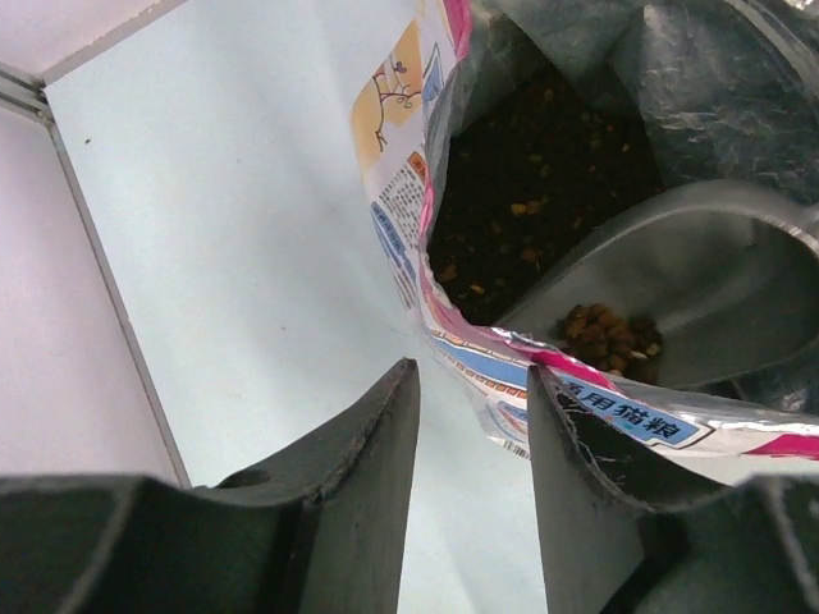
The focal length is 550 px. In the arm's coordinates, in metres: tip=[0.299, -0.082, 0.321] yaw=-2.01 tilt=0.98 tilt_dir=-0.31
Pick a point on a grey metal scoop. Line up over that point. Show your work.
Grey metal scoop: pixel (710, 261)
Going straight down, the gripper lands at: (485, 370)
Offset right in the image: about 0.077 m
Offset up in the image: about 0.037 m
Image right, in the arm's axes = (cos(yaw), sin(yaw)) = (cos(-2.01), sin(-2.01)) = (-0.425, -0.905)
Image up, in the arm's axes = (-sin(yaw), cos(yaw)) = (0.905, -0.425)
Move = offset right * image right + offset up * image up = 0.077 * (-0.425, -0.905) + 0.037 * (0.905, -0.425) = (0.001, -0.085) m
Goal = tip + move = (0.299, -0.082) + (0.001, -0.085) = (0.300, -0.167) m
Length of the move = sqrt(0.001^2 + (-0.085)^2) = 0.085 m
Lined up before the move (within 0.02 m)? 0.085 >= 0.02, so no
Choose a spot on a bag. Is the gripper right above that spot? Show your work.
Bag: pixel (778, 108)
Going straight down, the gripper lands at: (485, 370)
Offset right in the image: about 0.106 m
Offset up in the image: about 0.096 m
Image right, in the arm's axes = (cos(yaw), sin(yaw)) = (cos(-2.01), sin(-2.01)) = (-0.425, -0.905)
Image up, in the arm's axes = (-sin(yaw), cos(yaw)) = (0.905, -0.425)
Move = offset right * image right + offset up * image up = 0.106 * (-0.425, -0.905) + 0.096 * (0.905, -0.425) = (0.042, -0.137) m
Goal = tip + move = (0.299, -0.082) + (0.042, -0.137) = (0.341, -0.219) m
Length of the move = sqrt(0.042^2 + (-0.137)^2) = 0.143 m
Lined up (within 0.02 m)? 0.143 >= 0.02, so no
